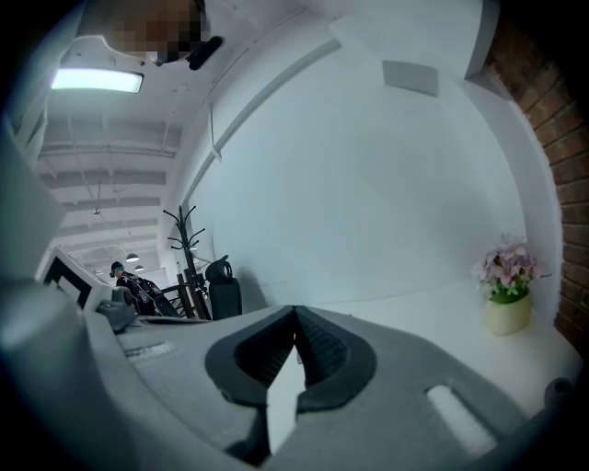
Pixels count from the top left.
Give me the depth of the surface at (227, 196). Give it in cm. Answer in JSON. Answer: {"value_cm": 109.4}
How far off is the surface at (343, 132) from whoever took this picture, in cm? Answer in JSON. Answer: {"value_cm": 54.1}
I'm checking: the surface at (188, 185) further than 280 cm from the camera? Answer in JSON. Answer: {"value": false}
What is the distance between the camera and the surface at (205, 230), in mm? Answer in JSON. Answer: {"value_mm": 1416}
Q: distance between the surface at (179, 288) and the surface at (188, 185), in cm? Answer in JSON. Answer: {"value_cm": 195.9}
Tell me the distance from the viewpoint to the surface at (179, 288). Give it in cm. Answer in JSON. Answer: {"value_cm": 213.2}
